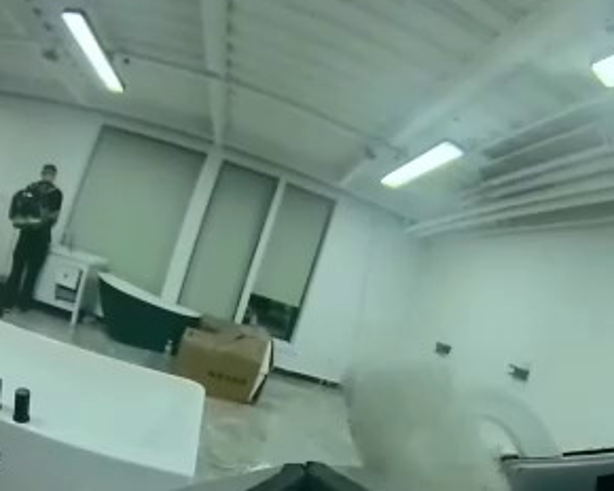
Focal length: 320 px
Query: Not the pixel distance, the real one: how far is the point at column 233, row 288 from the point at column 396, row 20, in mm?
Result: Approx. 3500 millimeters.
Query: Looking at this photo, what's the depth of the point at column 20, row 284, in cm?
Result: Approx. 288.5 centimeters.
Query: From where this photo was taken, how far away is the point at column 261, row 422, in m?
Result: Approx. 2.379 meters.
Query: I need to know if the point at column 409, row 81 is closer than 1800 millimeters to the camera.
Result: No.
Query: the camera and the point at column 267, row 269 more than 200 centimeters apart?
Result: Yes.
